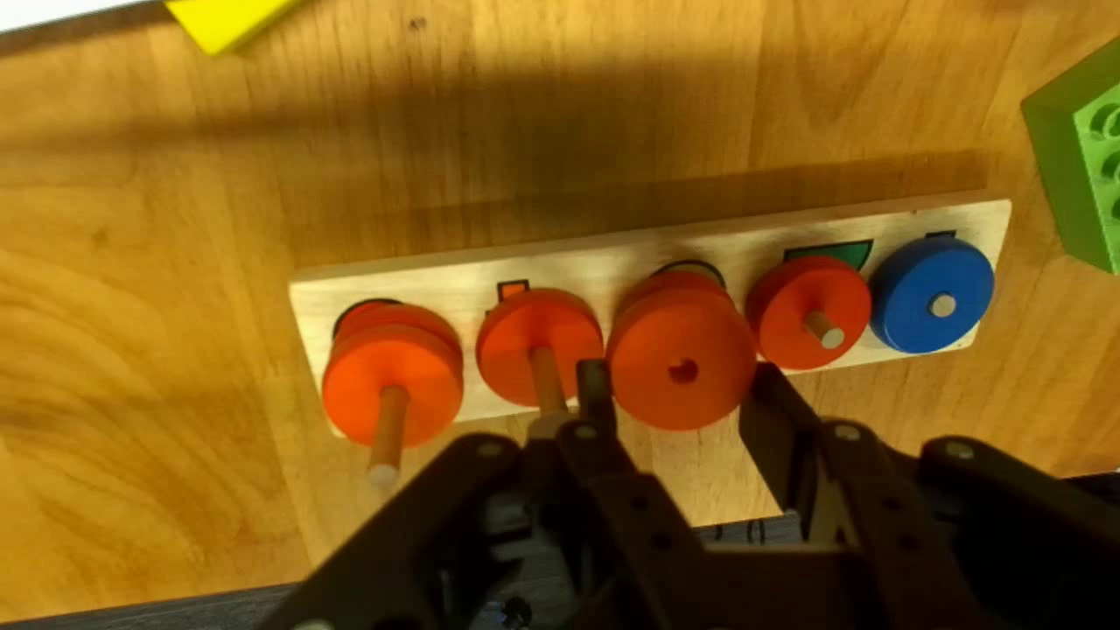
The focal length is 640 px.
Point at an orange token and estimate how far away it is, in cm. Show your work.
Position in the image: (682, 344)
Edges: (664, 272), (696, 428)
Span in the image = √((696 - 664)² + (428 - 272)²) = 159 px
True span ≈ 4.2 cm
Depth = focal length × true span / span in the image = 640 × 4.2 / 159 = 16.9 cm
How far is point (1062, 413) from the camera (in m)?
0.254
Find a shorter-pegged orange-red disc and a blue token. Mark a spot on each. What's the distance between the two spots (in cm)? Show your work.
Shorter-pegged orange-red disc: pixel (542, 318), depth ≈ 17.5 cm
Blue token: pixel (931, 283), depth ≈ 18.3 cm
Offset across the image ≈ 11.1 cm
Depth offset = 18.3 - 17.5 = 0.8 cm
Distance = √(offset across the image² + depth offset²) = √(11.1² + 0.8²) = 11.1 cm
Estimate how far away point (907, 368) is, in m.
0.231
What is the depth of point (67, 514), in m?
0.211
